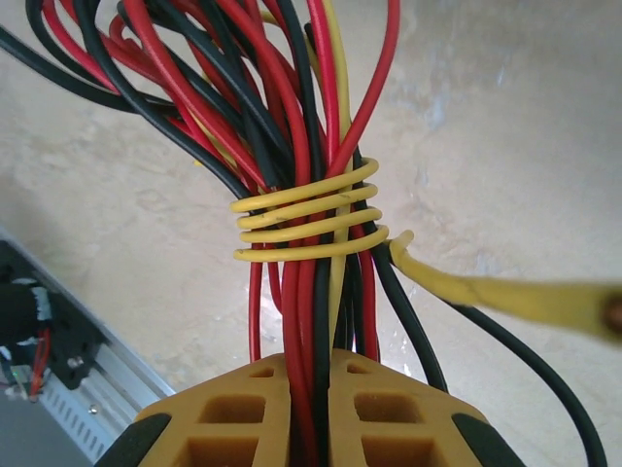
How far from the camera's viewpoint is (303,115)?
82 mm

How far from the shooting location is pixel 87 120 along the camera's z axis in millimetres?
394

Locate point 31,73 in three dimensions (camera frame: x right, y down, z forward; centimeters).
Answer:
(-31.6, -18.0, 43.3)

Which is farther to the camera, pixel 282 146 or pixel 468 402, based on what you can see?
pixel 468 402

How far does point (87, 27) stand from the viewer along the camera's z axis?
76 mm

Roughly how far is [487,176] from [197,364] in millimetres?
274

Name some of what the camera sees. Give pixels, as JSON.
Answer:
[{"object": "yellow wire", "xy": [307, 228]}]

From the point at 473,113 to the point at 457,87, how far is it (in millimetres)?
21

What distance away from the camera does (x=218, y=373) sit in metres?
0.32

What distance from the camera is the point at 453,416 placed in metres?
0.06

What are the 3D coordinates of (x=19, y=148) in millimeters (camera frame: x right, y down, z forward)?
(-336, -96, 441)

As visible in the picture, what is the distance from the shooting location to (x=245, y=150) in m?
0.08

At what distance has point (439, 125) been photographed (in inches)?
10.04

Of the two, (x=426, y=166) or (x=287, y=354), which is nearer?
(x=287, y=354)

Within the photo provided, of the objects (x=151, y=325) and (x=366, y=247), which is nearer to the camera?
(x=366, y=247)

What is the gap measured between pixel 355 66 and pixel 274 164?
0.23 metres

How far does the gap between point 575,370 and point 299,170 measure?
0.23 m

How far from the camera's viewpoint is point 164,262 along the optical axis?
34.9 centimetres
